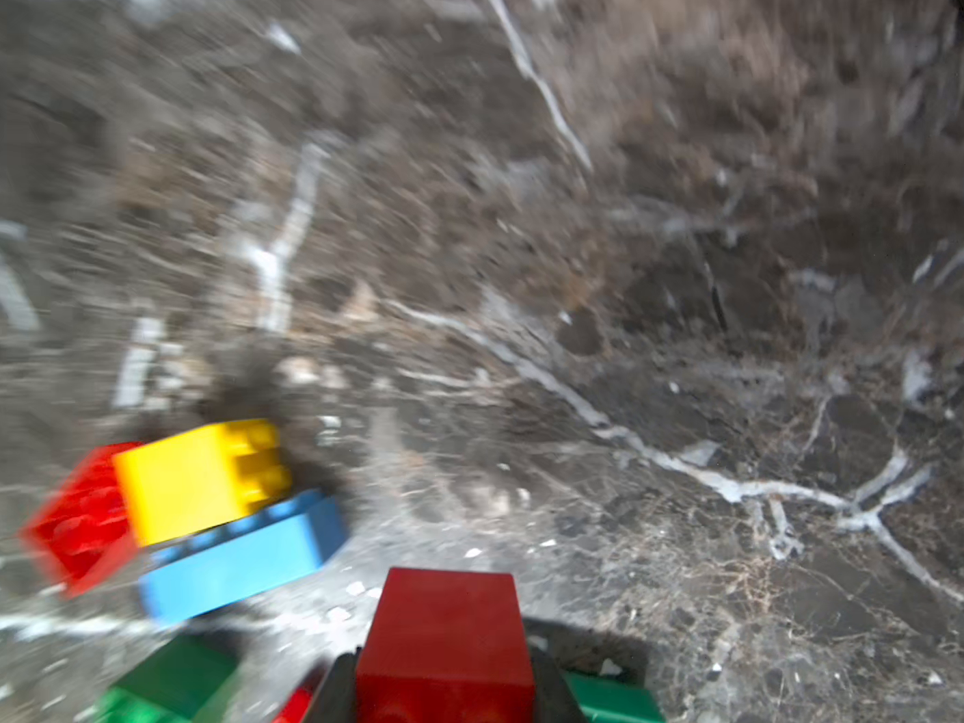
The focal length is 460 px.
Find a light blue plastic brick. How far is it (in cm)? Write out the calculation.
Location: (273, 546)
Endpoints: (228, 523), (256, 593)
Size in the image = sqrt((256 - 228)**2 + (593 - 523)**2) = 75 px
Real size ~ 2.5 cm
Depth = focal length * real size / size in the image = 460 * 2.5 / 75 = 15.3 cm
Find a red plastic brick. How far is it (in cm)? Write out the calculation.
Location: (446, 686)
Endpoints: (357, 688), (533, 693)
Size in the image = sqrt((533 - 357)**2 + (693 - 688)**2) = 176 px
Real size ~ 3.1 cm
Depth = focal length * real size / size in the image = 460 * 3.1 / 176 = 8.1 cm
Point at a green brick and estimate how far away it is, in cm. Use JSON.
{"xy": [164, 706], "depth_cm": 16.4}
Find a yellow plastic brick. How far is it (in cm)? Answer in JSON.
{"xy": [209, 475], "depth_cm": 15.9}
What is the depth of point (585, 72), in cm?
17.0
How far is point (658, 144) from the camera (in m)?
0.168
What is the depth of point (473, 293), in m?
0.178
